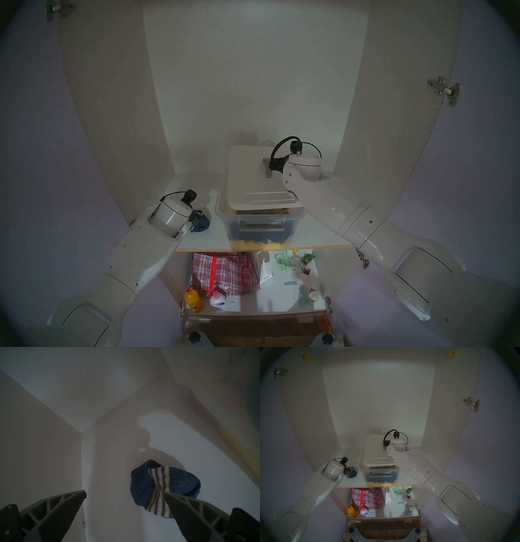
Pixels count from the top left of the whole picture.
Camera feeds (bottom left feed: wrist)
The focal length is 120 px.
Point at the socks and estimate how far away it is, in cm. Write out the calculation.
Pixel: (161, 487)
Edges: (154, 514), (170, 467)
Apparent size = sqrt((170 - 154)**2 + (514 - 467)**2) = 50 px
True size ~ 8.3 cm
Distance = focal length * true size / apparent size = 120 * 8.3 / 50 = 19.9 cm
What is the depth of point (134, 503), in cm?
26.4
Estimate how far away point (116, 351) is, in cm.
33.9
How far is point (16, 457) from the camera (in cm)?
24.0
